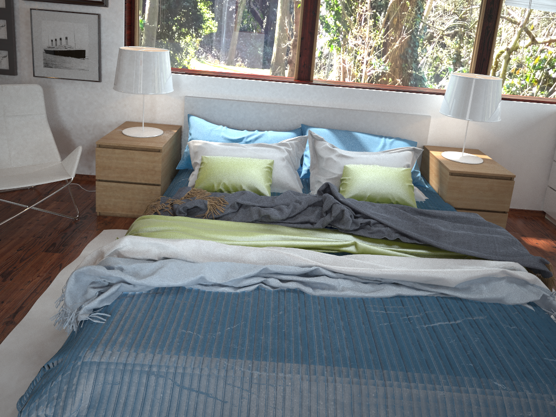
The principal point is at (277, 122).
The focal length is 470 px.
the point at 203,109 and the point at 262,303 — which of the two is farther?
the point at 203,109

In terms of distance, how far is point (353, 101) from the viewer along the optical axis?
11.8 ft

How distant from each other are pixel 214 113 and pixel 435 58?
1758 mm

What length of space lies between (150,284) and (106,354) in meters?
0.32

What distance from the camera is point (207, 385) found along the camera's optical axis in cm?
147

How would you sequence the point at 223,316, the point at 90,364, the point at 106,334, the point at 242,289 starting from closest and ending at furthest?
the point at 90,364
the point at 106,334
the point at 223,316
the point at 242,289

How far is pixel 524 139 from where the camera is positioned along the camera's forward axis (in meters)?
3.66

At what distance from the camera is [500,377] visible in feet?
5.11

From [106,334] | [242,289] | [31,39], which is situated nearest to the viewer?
[106,334]

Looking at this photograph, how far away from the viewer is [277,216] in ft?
7.80

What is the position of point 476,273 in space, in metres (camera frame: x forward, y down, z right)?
(2.00, 0.64, 0.84)

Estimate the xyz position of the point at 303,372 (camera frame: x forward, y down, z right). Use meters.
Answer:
(1.52, 0.80, 0.08)

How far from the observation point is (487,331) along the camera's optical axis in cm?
179

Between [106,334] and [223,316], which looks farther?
[223,316]

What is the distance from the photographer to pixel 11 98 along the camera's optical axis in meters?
3.19

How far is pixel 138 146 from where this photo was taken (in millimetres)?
3045

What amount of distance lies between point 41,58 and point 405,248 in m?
2.89

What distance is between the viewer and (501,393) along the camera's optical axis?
150 centimetres

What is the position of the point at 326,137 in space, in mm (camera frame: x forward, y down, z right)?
(3437, 106, 353)

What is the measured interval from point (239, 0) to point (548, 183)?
279cm

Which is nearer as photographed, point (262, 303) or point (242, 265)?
point (262, 303)

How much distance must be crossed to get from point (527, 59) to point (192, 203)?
280cm

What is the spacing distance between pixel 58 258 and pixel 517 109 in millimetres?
3297
